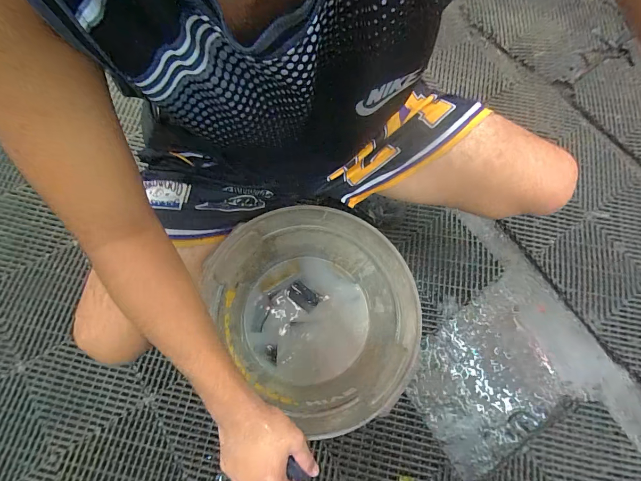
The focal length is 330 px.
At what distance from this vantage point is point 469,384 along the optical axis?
719 millimetres

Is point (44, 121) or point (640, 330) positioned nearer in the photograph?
point (44, 121)

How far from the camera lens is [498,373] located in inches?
28.29

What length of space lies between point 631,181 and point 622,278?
0.264m

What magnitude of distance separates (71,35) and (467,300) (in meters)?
0.789

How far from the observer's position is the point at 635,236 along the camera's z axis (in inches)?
31.60

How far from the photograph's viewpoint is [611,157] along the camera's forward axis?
86.0cm

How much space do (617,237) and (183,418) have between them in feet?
3.530

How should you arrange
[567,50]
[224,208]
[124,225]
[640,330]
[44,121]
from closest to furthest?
[44,121]
[124,225]
[224,208]
[640,330]
[567,50]

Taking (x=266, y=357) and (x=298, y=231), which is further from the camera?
(x=266, y=357)

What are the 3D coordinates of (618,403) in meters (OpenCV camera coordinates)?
(0.642, 0.350, 0.712)

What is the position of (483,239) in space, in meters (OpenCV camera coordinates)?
(0.394, -0.002, 0.802)

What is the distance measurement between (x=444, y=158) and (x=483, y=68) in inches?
23.57

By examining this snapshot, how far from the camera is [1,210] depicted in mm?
762

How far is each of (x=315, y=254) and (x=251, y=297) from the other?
0.165 m

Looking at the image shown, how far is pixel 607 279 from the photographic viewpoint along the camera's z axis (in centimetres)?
78.5

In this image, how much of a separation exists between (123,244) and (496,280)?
76.3cm

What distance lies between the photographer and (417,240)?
802mm

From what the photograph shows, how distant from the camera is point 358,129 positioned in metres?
0.477

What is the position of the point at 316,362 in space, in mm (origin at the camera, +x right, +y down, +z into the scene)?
(-8, 246, 666)

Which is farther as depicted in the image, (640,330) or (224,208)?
(640,330)

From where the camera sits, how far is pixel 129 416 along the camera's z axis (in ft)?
2.188

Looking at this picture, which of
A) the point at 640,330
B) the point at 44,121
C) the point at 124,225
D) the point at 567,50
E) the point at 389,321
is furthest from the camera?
the point at 567,50
